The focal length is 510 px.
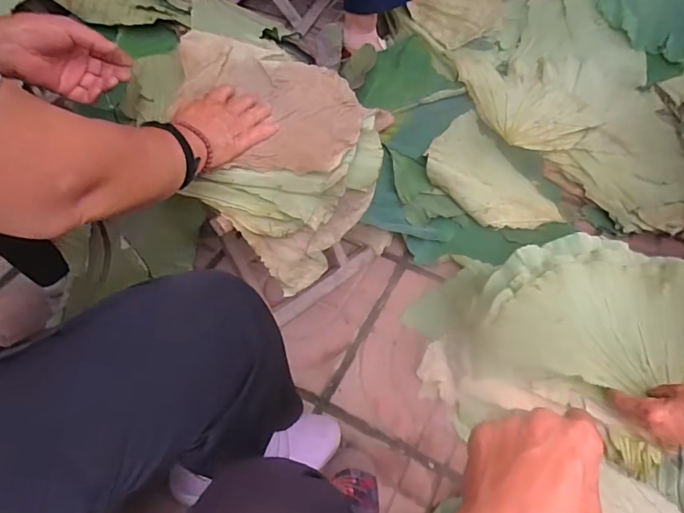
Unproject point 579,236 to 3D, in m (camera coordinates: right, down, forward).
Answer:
(0.373, -0.031, 0.794)

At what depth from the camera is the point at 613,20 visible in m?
1.166

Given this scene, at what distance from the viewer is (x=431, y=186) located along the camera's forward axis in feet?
3.306

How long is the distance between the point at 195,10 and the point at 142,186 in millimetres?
667

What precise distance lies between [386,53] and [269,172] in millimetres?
671

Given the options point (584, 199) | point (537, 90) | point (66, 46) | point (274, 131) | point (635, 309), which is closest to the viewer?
point (66, 46)

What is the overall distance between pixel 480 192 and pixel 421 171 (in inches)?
5.22

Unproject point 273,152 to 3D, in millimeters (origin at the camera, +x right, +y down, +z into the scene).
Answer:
(-86, -132, 641)

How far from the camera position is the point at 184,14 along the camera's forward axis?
920mm

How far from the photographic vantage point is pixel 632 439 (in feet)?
2.176

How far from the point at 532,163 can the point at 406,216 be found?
1.066 ft

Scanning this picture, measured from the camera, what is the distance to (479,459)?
1.016 feet

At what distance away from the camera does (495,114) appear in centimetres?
105.5

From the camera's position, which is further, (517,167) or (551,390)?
(517,167)

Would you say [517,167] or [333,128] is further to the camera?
[517,167]

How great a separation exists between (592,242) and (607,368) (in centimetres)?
21.1

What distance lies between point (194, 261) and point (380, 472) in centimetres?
47.4

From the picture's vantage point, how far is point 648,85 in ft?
3.763

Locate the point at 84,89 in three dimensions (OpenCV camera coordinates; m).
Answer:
(-0.308, -0.200, 0.605)

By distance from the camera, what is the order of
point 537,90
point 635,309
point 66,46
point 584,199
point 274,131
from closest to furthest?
point 66,46 < point 274,131 < point 635,309 < point 584,199 < point 537,90

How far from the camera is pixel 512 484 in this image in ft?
0.944

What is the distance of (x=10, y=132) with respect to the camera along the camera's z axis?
313 mm

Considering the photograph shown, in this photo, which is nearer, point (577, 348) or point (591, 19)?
point (577, 348)
